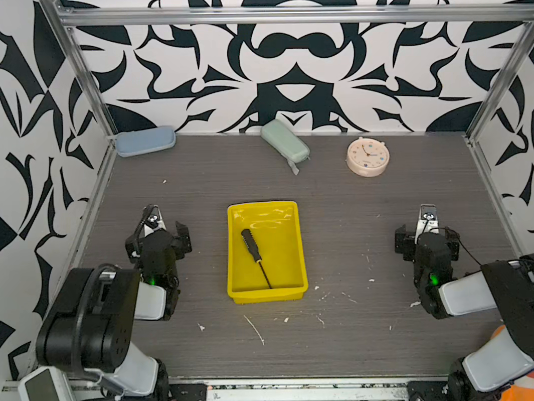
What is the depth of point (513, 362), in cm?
54.3
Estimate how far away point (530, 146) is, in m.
1.008
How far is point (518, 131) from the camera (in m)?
1.062
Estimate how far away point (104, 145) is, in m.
1.274
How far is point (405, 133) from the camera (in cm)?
127.3
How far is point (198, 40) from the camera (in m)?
1.027
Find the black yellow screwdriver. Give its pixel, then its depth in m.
(249, 241), 0.962 m
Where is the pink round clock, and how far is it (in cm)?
(366, 157), 114.3 cm
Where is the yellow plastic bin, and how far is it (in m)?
(274, 227), 1.031 m
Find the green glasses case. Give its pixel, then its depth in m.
(295, 152), 1.154 m
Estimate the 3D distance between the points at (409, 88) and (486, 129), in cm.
30.6
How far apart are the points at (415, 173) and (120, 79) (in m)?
0.926
